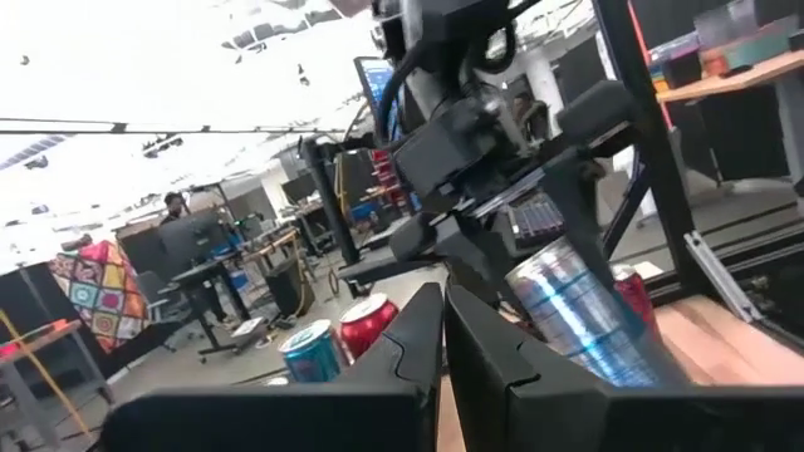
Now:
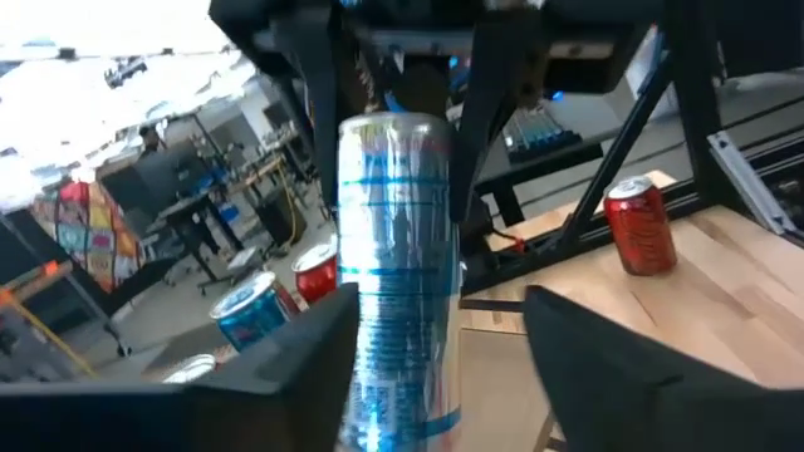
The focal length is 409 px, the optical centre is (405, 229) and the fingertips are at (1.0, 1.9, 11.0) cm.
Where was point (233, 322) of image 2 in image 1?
[297, 355]
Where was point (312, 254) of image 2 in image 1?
[355, 309]
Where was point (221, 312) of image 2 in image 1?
[286, 347]
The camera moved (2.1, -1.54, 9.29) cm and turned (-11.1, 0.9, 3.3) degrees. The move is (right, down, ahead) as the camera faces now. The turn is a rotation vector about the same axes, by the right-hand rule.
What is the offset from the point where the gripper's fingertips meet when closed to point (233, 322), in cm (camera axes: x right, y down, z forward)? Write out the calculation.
Same point in image 1: (297, 355)
Lens distortion: small
Corrected for the turn = (297, 355) rotated by (11.1, -0.9, -3.3) degrees = (300, 278)
Shift in x = 300 - 233 = 67 px
Pixels from centre = 300 - 405 = -105 px
Depth = (focal length × move right - pixels from centre × move ahead) / shift = (409 × 2.1 - (-105) × 9.29) / 67 = (858.9 - (-975.45)) / 67 = 1834.35 / 67 = 27.4 cm
Right of the camera = (x - centre x) × depth / focal length = (233 - 405) × 27.4 / 409 = -11.5 cm
Down from the camera = (y - centre y) × depth / focal length = (322 - 229) × 27.4 / 409 = 6.2 cm
Offset = (right, down, depth) - fingertips = (-11.5, 6.2, 27.4) - (1.0, 1.9, 11.0) = (-12.5, 4.3, 16.4) cm
Between the fingers? no
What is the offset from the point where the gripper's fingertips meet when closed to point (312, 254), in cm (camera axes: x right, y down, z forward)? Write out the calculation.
Same point in image 1: (355, 309)
Lens distortion: small
Corrected for the turn = (355, 309) rotated by (11.1, -0.9, -3.3) degrees = (352, 232)
Shift in x = 352 - 312 = 40 px
Pixels from centre = 352 - 405 = -53 px
Depth = (focal length × move right - pixels from centre × move ahead) / shift = (409 × 2.1 - (-53) × 9.29) / 40 = (858.9 - (-492.37)) / 40 = 1351.27 / 40 = 33.8 cm
Right of the camera = (x - centre x) × depth / focal length = (312 - 405) × 33.8 / 409 = -7.7 cm
Down from the camera = (y - centre y) × depth / focal length = (254 - 229) × 33.8 / 409 = 2.1 cm
Offset = (right, down, depth) - fingertips = (-7.7, 2.1, 33.8) - (1.0, 1.9, 11.0) = (-8.7, 0.2, 22.8) cm
Between the fingers? no
